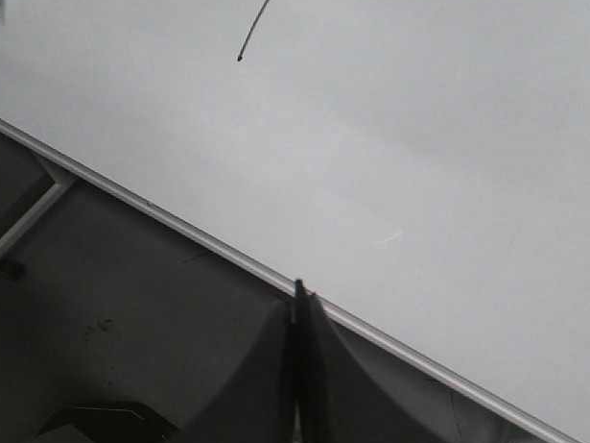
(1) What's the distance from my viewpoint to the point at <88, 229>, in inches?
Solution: I'd say 52.7 in.
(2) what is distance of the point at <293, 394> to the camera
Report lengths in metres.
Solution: Looks like 0.084 m.
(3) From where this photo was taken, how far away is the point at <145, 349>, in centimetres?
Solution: Roughly 118.5 cm from the viewpoint.
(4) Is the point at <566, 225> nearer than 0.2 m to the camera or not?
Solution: no
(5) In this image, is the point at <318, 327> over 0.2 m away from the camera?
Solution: no
